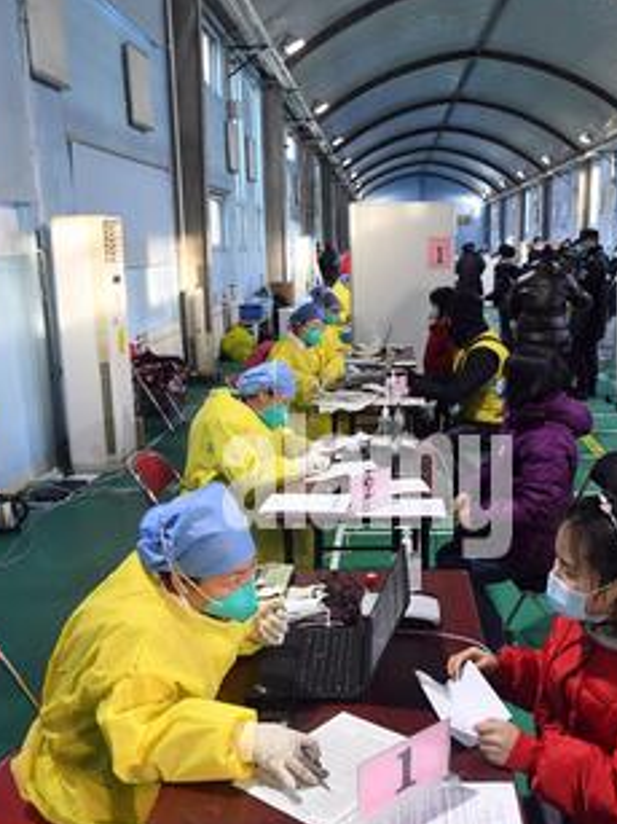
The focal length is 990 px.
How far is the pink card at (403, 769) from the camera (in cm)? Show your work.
Edges: (355, 794), (451, 744)
Actual span ≈ 19.5 cm
Span in pixels = sqrt((451 - 355)^2 + (794 - 744)^2) = 108 px
Depth = focal length * actual span / span in pixels = 990 * 19.5 / 108 = 178.8 cm
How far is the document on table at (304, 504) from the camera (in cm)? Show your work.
Edges: (261, 504), (351, 505)
Actual span ≈ 37.9 cm
Span in pixels = sqrt((351 - 261)^2 + (505 - 504)^2) = 90 px
Depth = focal length * actual span / span in pixels = 990 * 37.9 / 90 = 416.9 cm
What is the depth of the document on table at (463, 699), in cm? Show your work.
Edges: (419, 670), (472, 747)
Actual span ≈ 21.8 cm
Span in pixels = sqrt((472 - 419)^2 + (747 - 670)^2) = 93 px
Depth = focal length * actual span / span in pixels = 990 * 21.8 / 93 = 232.1 cm
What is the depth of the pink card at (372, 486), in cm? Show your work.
Edges: (370, 466), (370, 511)
Actual span ≈ 19.5 cm
Span in pixels = 511 - 466 = 45 px
Depth = focal length * actual span / span in pixels = 990 * 19.5 / 45 = 429.0 cm
